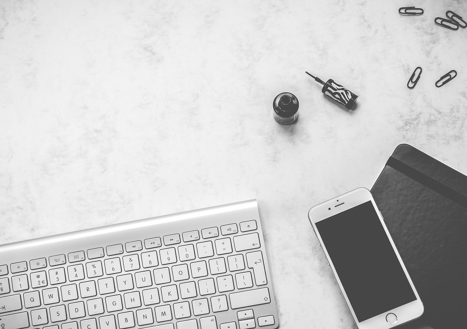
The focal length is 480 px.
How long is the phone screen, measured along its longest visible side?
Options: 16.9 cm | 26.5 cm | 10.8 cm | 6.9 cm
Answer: 10.8 cm
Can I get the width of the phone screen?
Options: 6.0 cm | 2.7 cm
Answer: 6.0 cm
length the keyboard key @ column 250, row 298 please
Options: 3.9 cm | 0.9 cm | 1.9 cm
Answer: 3.9 cm
